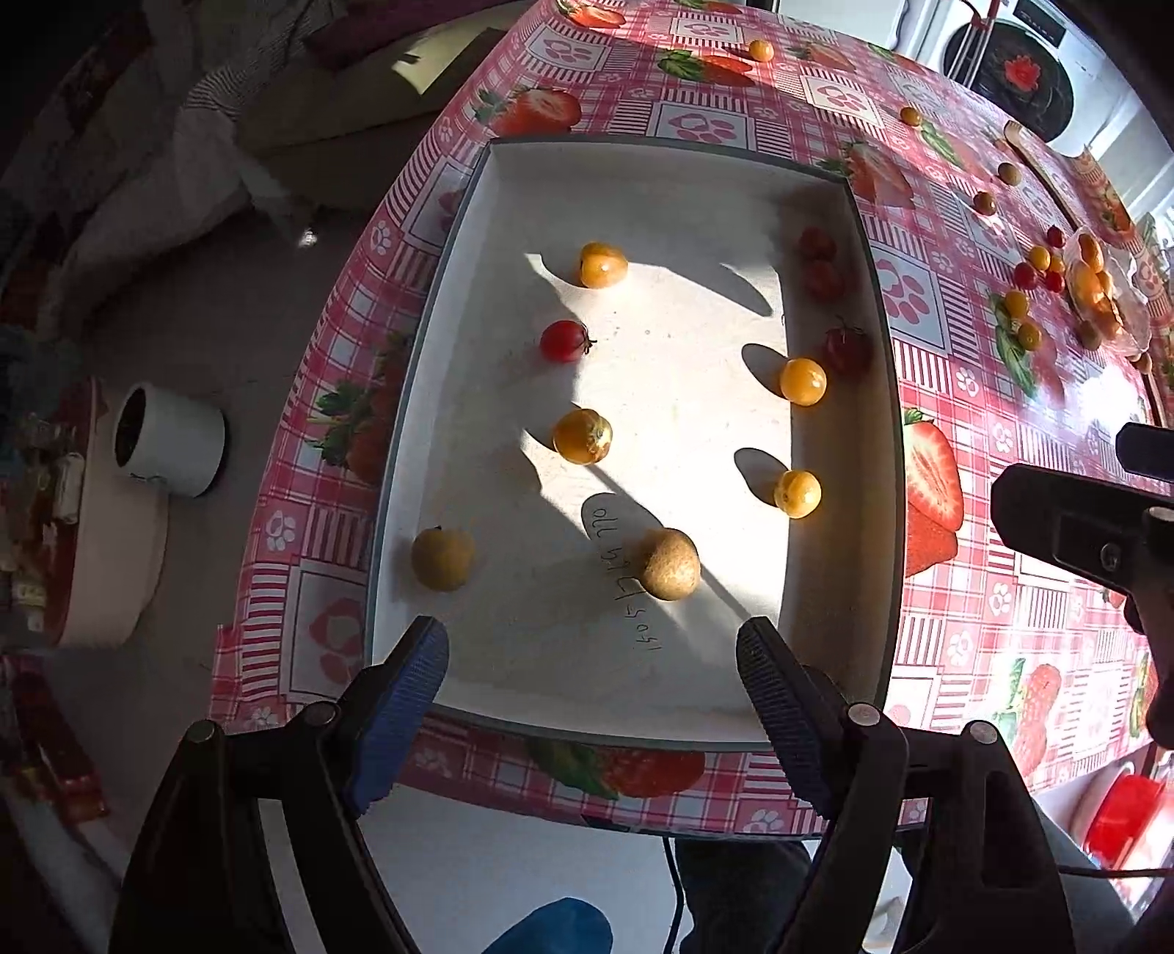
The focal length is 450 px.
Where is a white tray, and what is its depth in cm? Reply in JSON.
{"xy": [552, 650], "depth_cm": 18.5}
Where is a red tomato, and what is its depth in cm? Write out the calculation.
Position in the image: (564, 343)
Opposite edges: (543, 354), (586, 329)
Apparent size = √((586 − 543)² + (354 − 329)²) = 50 px
Real size ≈ 2.2 cm
Depth = focal length × real size / apparent size = 450 × 2.2 / 50 = 19.8 cm
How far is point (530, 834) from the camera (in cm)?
63.6
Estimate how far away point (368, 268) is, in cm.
18.6
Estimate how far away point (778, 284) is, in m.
0.206
